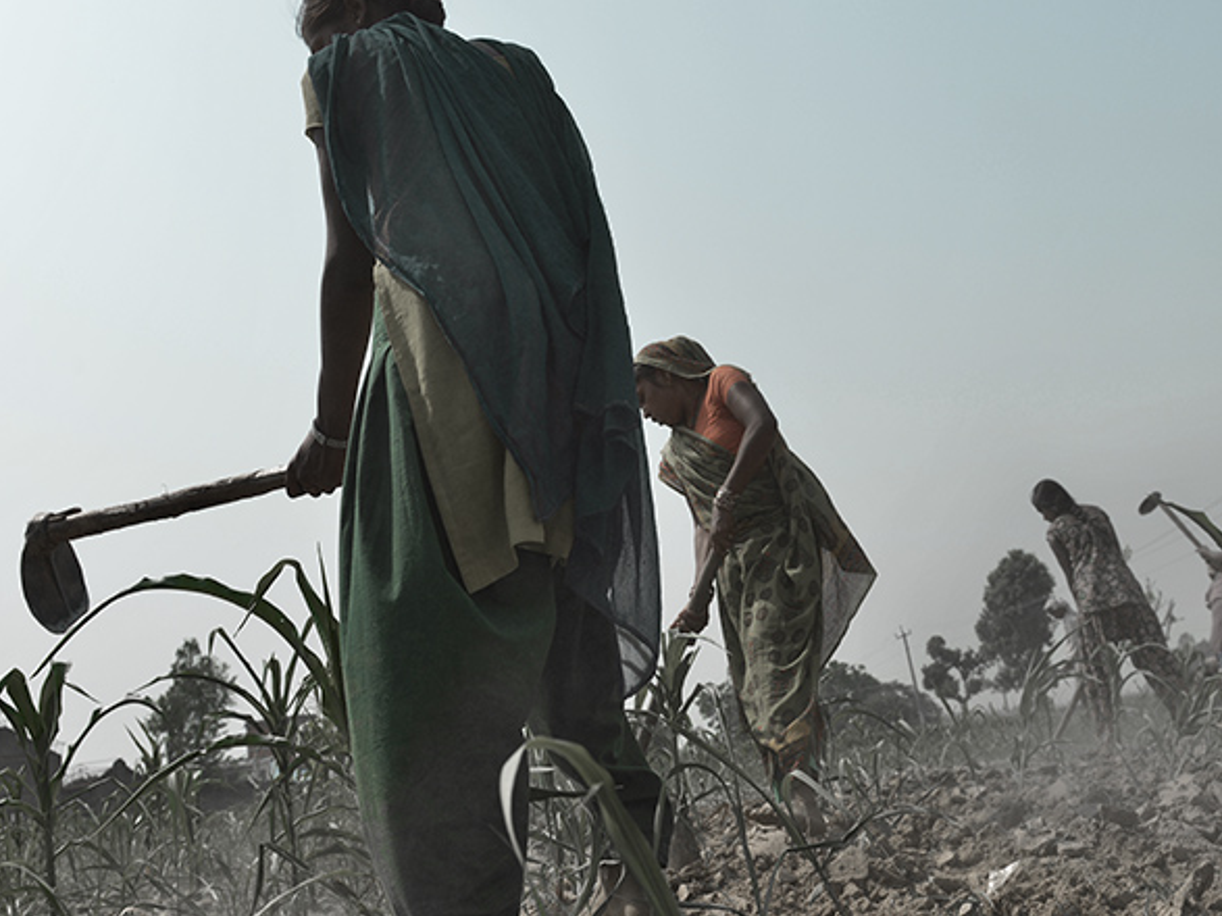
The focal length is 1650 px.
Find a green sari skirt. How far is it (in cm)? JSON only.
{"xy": [459, 702], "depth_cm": 218.2}
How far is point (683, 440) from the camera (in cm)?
432.9
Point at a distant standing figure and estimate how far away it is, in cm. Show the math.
Position in the image: (756, 550)
Opposite edges: (694, 342), (819, 825)
Size in pixels = sqrt((819 - 694)^2 + (825 - 342)^2) = 499 px
Actual size ≈ 122.8 cm
Depth = focal length * actual size / size in pixels = 1650 * 122.8 / 499 = 406.1 cm
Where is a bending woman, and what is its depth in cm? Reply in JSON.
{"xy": [471, 450], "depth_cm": 228.7}
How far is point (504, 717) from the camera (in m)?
2.214
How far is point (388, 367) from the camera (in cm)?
236.5
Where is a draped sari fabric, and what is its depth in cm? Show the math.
Position in the image: (504, 277)
Opposite edges: (392, 21), (654, 658)
Size in pixels = sqrt((654 - 392)^2 + (658 - 21)^2) = 689 px
Actual size ≈ 102.2 cm
Depth = focal length * actual size / size in pixels = 1650 * 102.2 / 689 = 244.7 cm
